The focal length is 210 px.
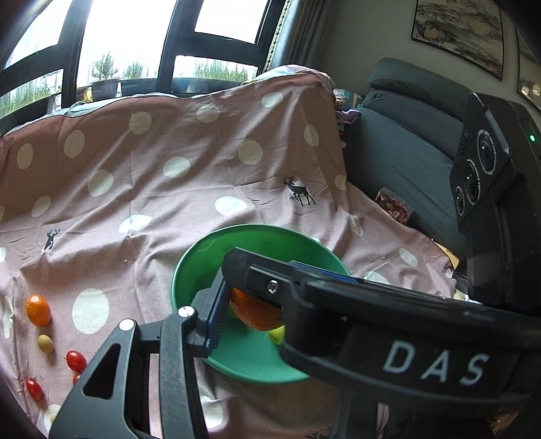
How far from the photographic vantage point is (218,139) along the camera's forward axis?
0.529m

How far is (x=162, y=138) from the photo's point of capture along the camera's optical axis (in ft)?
1.516

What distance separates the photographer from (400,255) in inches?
18.44

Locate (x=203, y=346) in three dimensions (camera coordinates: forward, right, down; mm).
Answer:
(61, -24, 45)

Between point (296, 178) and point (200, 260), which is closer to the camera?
point (200, 260)

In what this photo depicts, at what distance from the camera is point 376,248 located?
465mm

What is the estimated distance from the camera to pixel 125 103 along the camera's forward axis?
0.394 meters

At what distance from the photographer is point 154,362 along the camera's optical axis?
162 mm

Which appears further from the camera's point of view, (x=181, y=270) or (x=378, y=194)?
(x=378, y=194)

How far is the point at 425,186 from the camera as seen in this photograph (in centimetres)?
53.0

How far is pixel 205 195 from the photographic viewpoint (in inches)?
17.33

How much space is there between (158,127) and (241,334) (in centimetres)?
52.9

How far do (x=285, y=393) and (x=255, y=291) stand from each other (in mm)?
187

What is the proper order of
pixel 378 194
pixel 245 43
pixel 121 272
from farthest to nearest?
pixel 245 43
pixel 378 194
pixel 121 272

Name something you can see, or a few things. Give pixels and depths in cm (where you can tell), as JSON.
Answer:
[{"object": "pink dotted cloth", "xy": [162, 209], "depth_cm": 37.0}, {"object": "green fruit", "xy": [277, 334]}, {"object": "pale oval fruit", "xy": [46, 343]}, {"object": "green bowl", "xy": [257, 233], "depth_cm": 28.7}]

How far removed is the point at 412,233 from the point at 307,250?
42.4 cm

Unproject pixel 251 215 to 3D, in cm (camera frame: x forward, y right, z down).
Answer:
(41.5, -3.9, -1.2)

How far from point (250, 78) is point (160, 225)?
4.517ft
